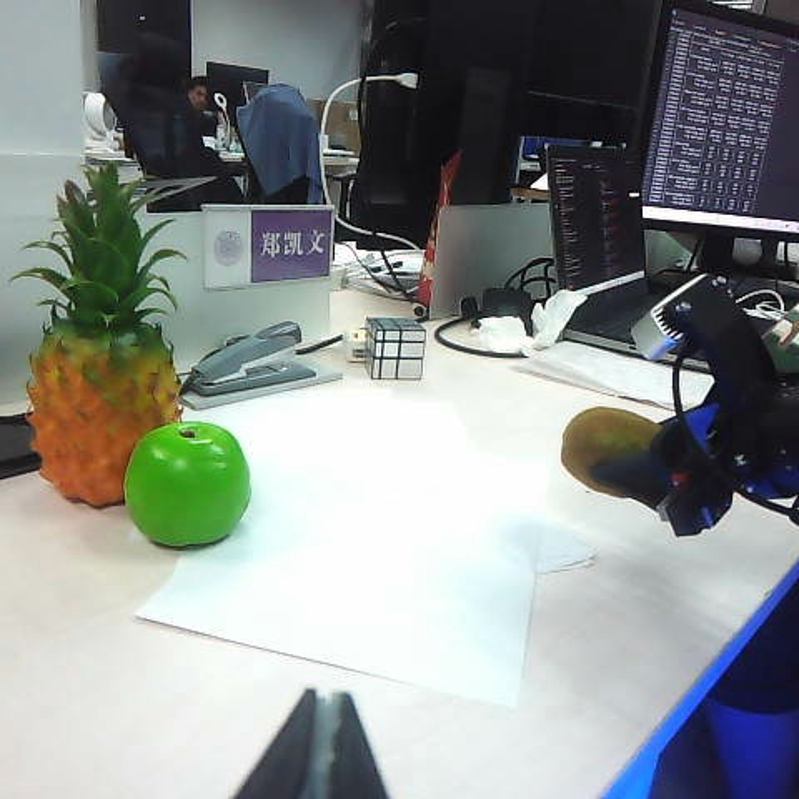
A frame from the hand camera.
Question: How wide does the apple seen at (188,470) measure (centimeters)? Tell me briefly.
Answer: The real-world width of the apple seen at (188,470) is close to 7.6 centimeters.

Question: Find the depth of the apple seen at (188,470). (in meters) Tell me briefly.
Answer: Relative to the camera, the apple seen at (188,470) sits at a depth of 0.461 meters.

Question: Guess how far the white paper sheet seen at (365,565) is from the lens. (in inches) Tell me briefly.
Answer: The white paper sheet seen at (365,565) appears at a camera distance of 18.8 inches.

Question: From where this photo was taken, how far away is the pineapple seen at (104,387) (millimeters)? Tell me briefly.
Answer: Seen from the camera, the pineapple seen at (104,387) lies at a depth of 486 millimeters.

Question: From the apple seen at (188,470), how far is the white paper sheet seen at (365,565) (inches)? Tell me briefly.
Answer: Straight-line distance, the apple seen at (188,470) to the white paper sheet seen at (365,565): 4.9 inches.

